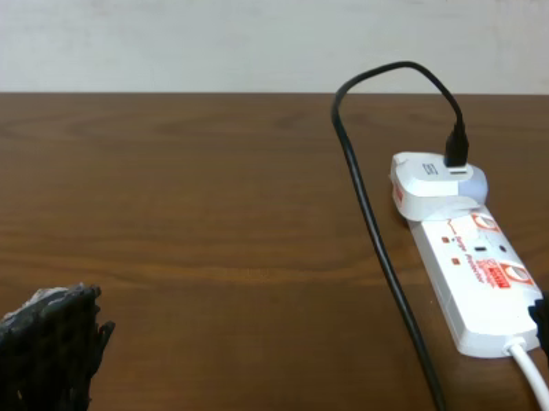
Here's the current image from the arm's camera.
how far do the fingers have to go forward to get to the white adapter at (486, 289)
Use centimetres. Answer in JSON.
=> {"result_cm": 15.7}
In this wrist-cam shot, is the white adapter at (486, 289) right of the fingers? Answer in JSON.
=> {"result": true}
